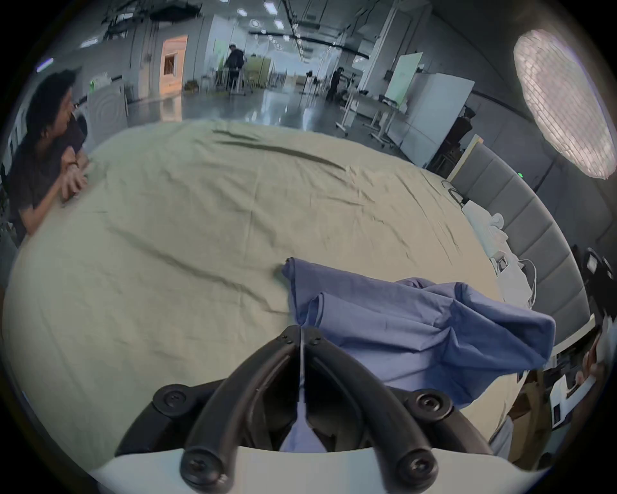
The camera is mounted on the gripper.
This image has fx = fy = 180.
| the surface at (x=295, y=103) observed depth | 3441 mm |
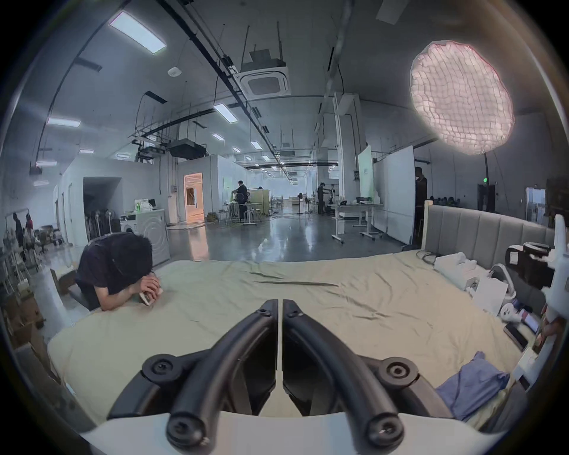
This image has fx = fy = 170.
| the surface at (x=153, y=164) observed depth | 5704 mm |
